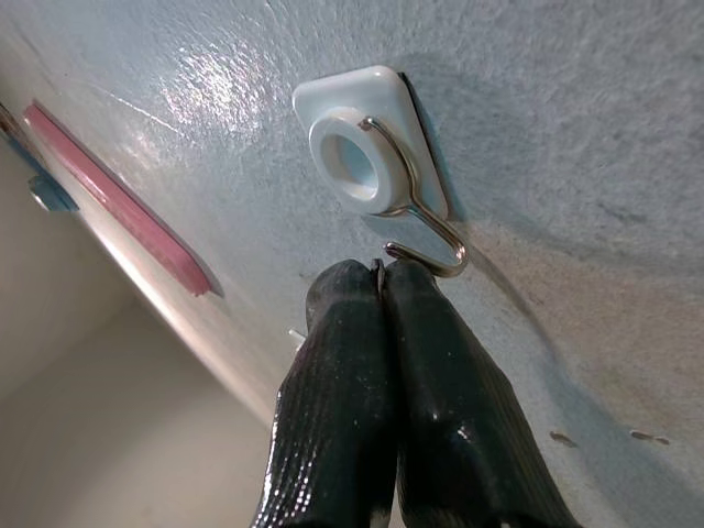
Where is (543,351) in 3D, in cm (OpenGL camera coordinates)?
(5.3, -2.5, -11.9)

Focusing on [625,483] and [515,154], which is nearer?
[515,154]

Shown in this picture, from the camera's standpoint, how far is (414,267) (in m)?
0.10

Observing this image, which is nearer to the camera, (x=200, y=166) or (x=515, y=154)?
(x=515, y=154)

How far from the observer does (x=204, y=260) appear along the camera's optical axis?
383mm

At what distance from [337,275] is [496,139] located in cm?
4.3

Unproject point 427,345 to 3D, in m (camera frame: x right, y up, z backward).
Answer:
(0.012, -0.014, -0.069)

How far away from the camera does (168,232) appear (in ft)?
1.35

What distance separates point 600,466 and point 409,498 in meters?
0.10

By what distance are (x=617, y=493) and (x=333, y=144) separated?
138 mm

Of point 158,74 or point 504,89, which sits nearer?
point 504,89

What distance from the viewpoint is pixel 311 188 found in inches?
6.08

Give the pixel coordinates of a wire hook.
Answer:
[449,237]

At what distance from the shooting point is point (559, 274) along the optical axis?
9.6cm

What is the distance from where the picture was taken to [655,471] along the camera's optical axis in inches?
4.59

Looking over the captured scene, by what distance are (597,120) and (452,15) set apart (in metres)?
0.03

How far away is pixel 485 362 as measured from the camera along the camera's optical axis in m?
0.07

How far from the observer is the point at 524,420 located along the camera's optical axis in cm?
6.6
